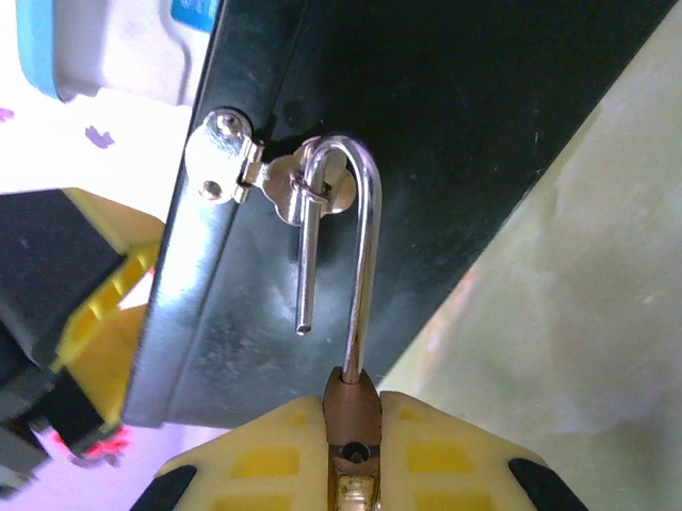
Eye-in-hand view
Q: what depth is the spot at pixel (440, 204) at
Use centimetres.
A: It's roughly 10.4 centimetres from the lens.
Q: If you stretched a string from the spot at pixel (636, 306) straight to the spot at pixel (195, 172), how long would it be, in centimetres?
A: I'd say 9.0 centimetres.
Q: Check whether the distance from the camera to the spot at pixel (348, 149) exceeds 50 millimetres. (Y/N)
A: Y.
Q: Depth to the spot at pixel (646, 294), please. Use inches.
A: Estimated at 3.0 inches.
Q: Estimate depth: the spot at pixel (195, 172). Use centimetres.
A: Estimated at 8.4 centimetres.
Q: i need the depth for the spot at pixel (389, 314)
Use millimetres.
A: Looks like 127 millimetres.
